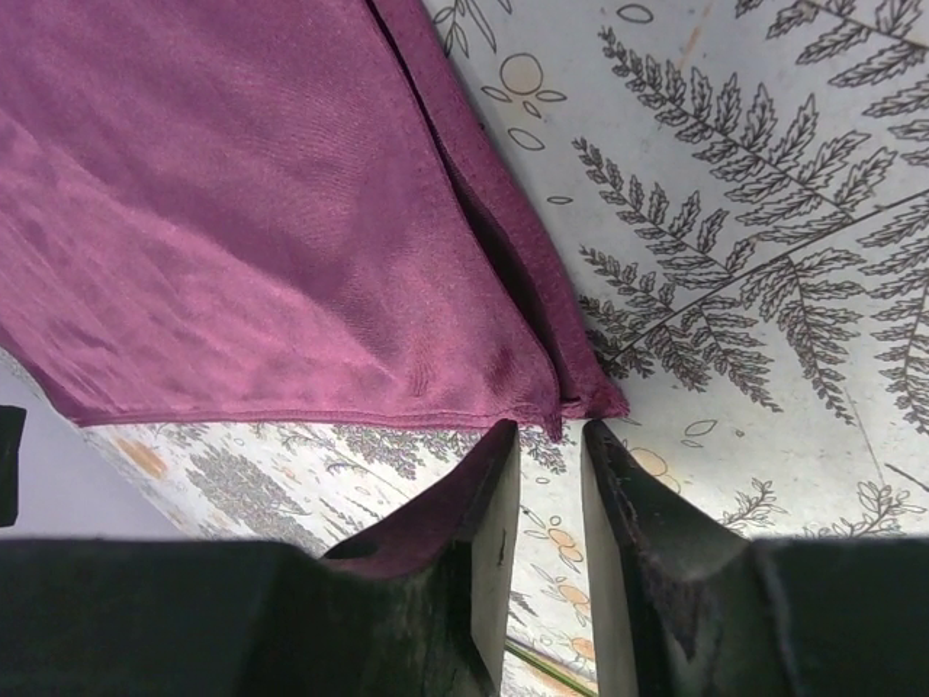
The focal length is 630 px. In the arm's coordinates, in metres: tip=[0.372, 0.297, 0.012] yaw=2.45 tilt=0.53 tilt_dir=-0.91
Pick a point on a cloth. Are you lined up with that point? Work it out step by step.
Cloth: at (241, 243)
Where the gripper would land: (552, 429)
Offset right in the image ≈ -0.098 m
Offset up in the image ≈ 0.021 m
Image right, in the arm's axes = (cos(yaw), sin(yaw)) = (cos(2.45), sin(2.45)) = (-0.770, 0.638)
Image up, in the arm's axes = (-sin(yaw), cos(yaw)) = (-0.638, -0.770)
Move = offset right × image right + offset up × image up = -0.098 × (-0.770, 0.638) + 0.021 × (-0.638, -0.770) = (0.062, -0.079) m
Goal = tip + move = (0.372, 0.297) + (0.062, -0.079) = (0.434, 0.218) m
Distance to move = √(0.062² + (-0.079)²) = 0.100 m
Lined up (within 0.02 m)? 0.100 ≥ 0.02, so no
